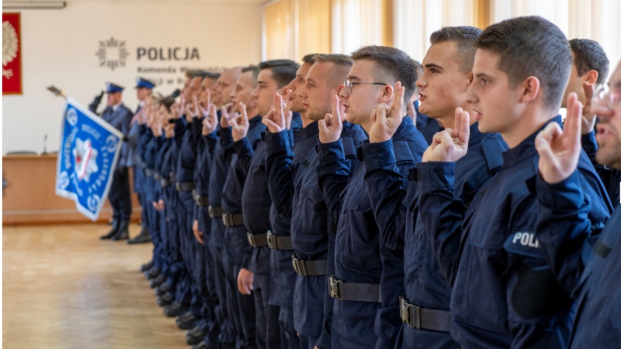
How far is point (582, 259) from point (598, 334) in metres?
0.23

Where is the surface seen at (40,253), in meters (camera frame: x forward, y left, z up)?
(9.18, 2.92, -0.86)

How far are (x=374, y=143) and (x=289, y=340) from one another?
130 cm

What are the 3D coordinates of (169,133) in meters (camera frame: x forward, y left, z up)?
(7.05, 1.17, 0.34)

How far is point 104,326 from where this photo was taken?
5883 millimetres

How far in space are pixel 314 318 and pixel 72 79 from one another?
11.2m

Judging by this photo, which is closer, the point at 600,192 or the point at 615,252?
the point at 615,252

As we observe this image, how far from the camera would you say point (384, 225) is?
242 centimetres

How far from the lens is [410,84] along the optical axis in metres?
2.93

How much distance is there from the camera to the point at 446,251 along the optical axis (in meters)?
1.97

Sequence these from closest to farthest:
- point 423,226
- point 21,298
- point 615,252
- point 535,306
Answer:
point 615,252 → point 535,306 → point 423,226 → point 21,298

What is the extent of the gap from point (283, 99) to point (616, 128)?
7.74 ft

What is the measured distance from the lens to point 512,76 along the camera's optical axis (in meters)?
1.83

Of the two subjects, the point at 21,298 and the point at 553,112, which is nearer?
the point at 553,112

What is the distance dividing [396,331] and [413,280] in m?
0.30

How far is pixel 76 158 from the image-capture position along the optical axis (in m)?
8.82

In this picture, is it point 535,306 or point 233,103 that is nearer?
point 535,306

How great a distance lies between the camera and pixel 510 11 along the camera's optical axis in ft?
17.8

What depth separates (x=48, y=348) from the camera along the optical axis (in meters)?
5.31

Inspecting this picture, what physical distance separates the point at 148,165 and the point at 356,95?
5.48 metres

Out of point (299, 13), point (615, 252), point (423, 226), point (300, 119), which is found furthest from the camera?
point (299, 13)

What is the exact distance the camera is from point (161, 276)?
730 centimetres

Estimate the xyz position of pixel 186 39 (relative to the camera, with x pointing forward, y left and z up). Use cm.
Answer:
(1388, 202, 221)
